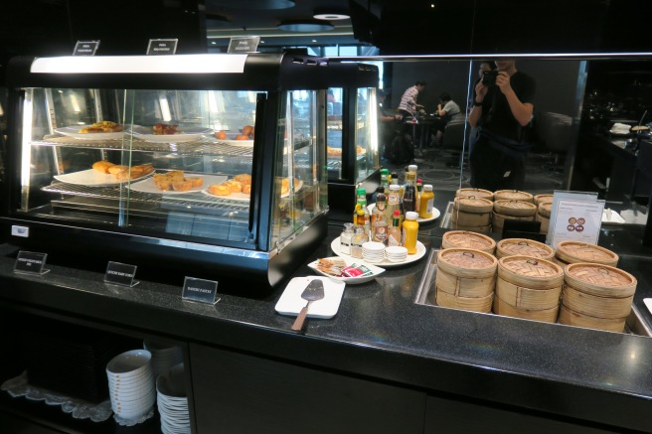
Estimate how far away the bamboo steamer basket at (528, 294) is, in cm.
146.4
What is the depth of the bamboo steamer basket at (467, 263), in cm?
157.0
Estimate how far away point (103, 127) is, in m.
2.047
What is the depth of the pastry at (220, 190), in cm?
187.3
